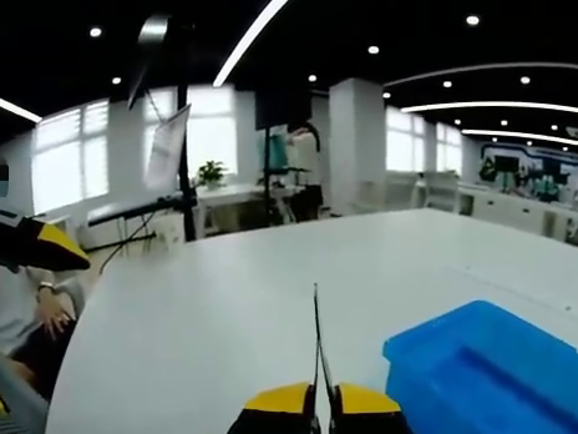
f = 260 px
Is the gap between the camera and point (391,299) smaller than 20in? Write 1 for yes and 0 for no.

1

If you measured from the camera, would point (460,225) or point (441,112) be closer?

Point (460,225).

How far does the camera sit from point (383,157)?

167.4in.

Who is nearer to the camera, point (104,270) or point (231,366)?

Point (231,366).

